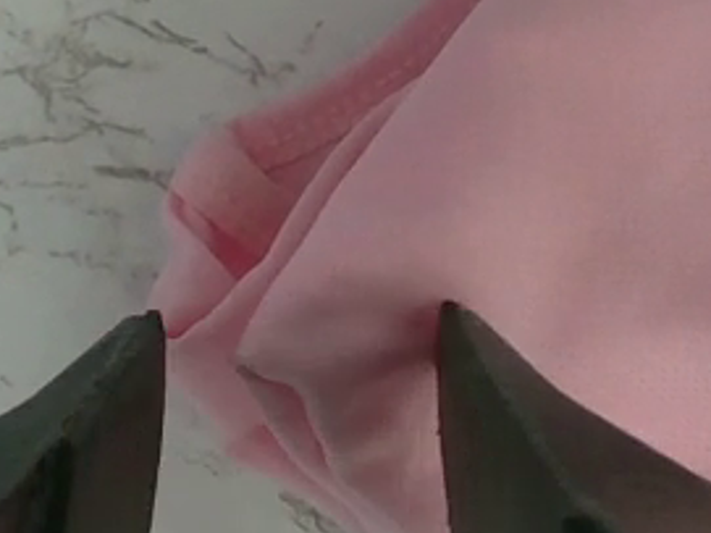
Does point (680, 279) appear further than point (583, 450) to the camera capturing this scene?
Yes

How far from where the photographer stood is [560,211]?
156 millimetres

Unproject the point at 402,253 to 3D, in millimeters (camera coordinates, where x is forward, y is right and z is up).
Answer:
(149, 7, 2)

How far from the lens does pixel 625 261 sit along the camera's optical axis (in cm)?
16.0

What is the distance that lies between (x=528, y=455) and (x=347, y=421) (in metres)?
0.068

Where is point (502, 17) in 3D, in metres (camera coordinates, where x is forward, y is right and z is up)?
(0.158, 0.022, 0.038)

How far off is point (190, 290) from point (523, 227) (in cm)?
5.9

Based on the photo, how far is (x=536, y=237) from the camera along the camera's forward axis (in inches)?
6.08

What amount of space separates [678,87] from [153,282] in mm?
106

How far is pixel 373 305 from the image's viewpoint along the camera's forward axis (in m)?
0.151

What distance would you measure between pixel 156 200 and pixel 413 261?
0.244 ft

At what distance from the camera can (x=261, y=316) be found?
15.1cm

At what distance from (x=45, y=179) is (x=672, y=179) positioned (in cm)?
11.9

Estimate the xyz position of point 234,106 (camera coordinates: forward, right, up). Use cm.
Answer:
(20.4, -2.4, 3.2)

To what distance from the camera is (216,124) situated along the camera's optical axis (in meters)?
0.203

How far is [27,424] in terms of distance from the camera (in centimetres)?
10.2

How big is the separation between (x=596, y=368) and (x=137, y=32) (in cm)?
11.0

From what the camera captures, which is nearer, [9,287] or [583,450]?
[583,450]

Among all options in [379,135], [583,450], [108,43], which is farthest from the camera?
[108,43]

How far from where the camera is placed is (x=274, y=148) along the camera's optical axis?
0.194 m

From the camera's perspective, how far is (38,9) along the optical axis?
200mm

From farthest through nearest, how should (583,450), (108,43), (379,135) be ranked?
(108,43) → (379,135) → (583,450)

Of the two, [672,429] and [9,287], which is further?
[9,287]
